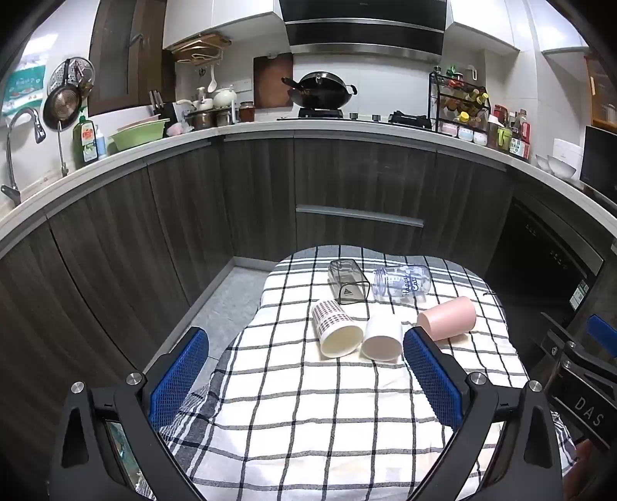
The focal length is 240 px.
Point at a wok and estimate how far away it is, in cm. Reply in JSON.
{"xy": [322, 90], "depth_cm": 87.0}
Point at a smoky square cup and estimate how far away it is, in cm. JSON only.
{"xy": [347, 281], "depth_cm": 54.2}
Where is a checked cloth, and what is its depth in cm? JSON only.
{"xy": [308, 404], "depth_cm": 30.1}
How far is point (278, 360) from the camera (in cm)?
36.7
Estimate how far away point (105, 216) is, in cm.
49.1
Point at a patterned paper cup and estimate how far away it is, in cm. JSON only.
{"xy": [336, 328], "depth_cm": 34.4}
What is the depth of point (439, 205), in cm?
88.3
